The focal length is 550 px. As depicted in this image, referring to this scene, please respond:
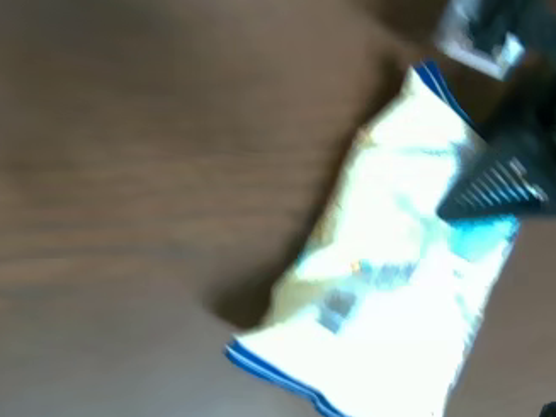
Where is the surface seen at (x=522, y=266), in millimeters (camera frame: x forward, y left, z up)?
(381, -168, -40)

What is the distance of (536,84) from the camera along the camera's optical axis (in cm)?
30.4

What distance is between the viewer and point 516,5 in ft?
0.908

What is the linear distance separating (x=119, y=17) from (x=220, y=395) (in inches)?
9.05

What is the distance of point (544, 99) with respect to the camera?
0.972ft

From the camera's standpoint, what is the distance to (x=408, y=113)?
1.160 feet

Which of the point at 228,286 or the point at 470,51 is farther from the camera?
the point at 228,286

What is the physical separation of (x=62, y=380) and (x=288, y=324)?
0.412 feet

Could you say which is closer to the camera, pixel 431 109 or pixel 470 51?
pixel 470 51

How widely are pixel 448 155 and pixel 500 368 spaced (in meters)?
0.145

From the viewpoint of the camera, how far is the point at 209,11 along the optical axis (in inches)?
13.73

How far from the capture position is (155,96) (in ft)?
1.082

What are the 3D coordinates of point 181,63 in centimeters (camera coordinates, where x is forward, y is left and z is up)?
(33.8, 5.9, 8.7)

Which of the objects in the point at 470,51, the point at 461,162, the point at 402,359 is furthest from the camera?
the point at 461,162

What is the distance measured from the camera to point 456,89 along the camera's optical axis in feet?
1.279

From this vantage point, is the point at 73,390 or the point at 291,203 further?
the point at 291,203

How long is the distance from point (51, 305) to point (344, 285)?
0.162 meters

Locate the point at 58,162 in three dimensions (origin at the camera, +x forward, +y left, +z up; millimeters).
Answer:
(308, 123, 26)

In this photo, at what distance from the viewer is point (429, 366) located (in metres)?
0.327

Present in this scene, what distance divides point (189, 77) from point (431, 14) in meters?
0.179

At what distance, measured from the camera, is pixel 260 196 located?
33.7cm

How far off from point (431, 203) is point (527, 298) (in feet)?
0.344

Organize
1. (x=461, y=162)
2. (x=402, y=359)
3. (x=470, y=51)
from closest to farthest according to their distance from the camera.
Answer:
1. (x=470, y=51)
2. (x=402, y=359)
3. (x=461, y=162)
